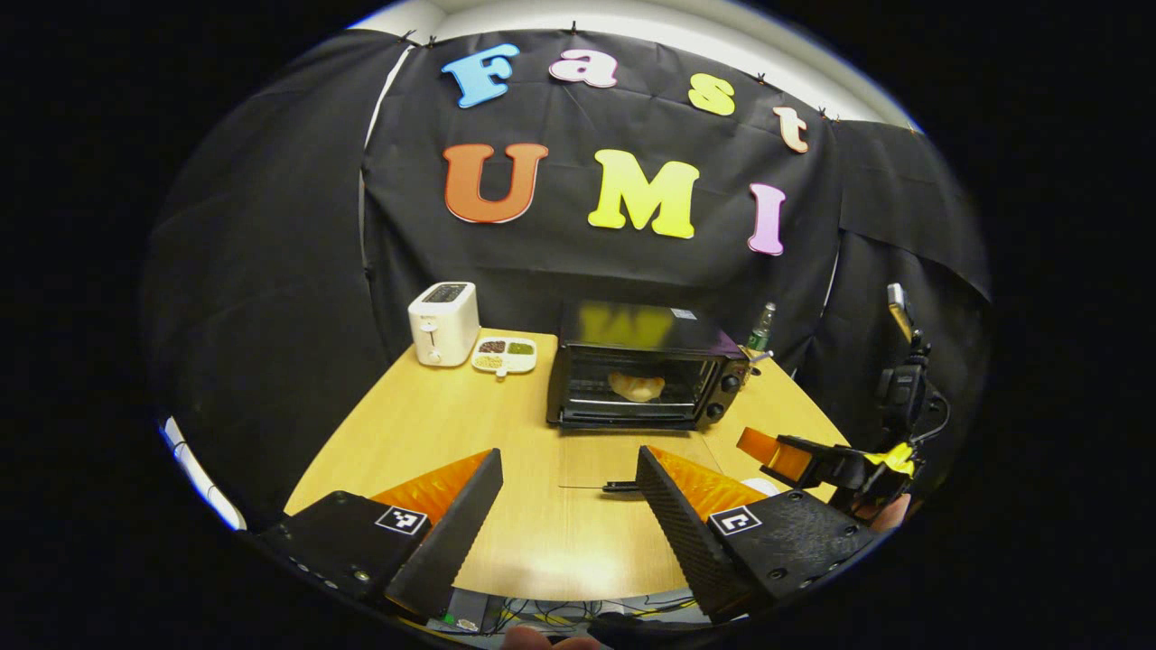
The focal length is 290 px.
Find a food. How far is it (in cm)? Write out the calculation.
Pixel: (636, 385)
Edges: (610, 384), (661, 391)
Size in the image = √((661 - 610)² + (391 - 384)²) = 51 px
True size ≈ 9.1 cm
Depth = focal length · true size / size in the image = 290 · 9.1 / 51 = 51.7 cm
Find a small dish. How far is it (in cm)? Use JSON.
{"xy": [504, 355], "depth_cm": 66.1}
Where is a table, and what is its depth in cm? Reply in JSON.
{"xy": [424, 424], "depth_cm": 43.9}
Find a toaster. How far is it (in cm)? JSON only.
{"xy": [442, 323], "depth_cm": 55.0}
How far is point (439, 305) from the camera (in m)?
0.559
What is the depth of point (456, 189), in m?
0.682
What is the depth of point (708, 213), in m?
0.774
